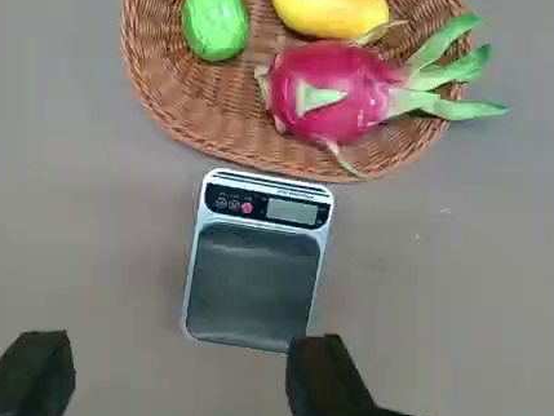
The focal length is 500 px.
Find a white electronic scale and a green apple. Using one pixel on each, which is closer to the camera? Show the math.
White electronic scale: pixel (256, 261), depth: about 56.5 cm
Green apple: pixel (215, 18), depth: about 47.3 cm
Compare the depths: 47.3 < 56.5
Closer: green apple
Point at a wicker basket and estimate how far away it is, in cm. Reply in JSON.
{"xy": [174, 92], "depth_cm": 54.2}
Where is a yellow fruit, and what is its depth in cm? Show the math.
Position in the image: (327, 3)
Edges: (271, 1), (389, 9)
Span in pixels = sqrt((389 - 271)^2 + (9 - 1)^2) = 118 px
Actual span: about 11.4 cm
Depth = focal length * actual span / span in pixels = 500 * 11.4 / 118 = 48.3 cm
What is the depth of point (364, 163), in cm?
51.3
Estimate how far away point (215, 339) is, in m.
0.58
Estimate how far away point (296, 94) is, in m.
0.45
